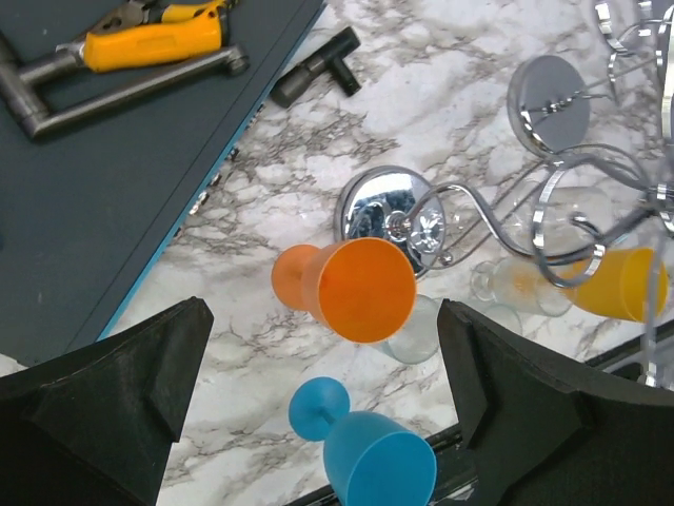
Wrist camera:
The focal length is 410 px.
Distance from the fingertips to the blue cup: 11 in.
